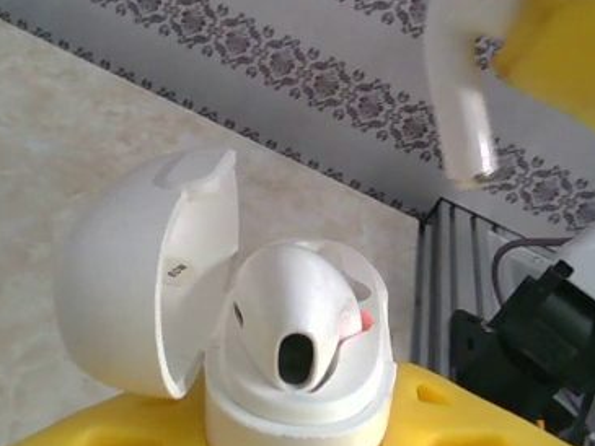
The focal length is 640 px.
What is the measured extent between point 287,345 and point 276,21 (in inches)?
28.24

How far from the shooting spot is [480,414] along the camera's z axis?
77 millimetres

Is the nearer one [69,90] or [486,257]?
[69,90]

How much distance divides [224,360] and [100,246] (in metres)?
0.02

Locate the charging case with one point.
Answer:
[292, 411]

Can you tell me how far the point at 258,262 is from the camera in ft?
0.23

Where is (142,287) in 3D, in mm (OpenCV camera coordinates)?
(-15, 6, 63)

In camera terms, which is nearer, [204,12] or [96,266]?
[96,266]

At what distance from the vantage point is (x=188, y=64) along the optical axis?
0.79 meters

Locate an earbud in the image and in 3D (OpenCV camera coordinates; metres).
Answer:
(467, 77), at (0.020, -0.018, 0.077)

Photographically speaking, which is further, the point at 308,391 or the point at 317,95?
the point at 317,95

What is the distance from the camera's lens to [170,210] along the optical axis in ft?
0.23

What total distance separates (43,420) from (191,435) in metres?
0.36

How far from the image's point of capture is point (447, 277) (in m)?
0.69

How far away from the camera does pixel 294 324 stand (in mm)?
64

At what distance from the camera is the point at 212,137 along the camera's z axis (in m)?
0.71

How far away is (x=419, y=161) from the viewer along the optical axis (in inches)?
31.27

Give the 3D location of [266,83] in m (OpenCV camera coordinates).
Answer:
(-0.038, -0.172, 0.780)

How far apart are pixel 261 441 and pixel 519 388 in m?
0.49
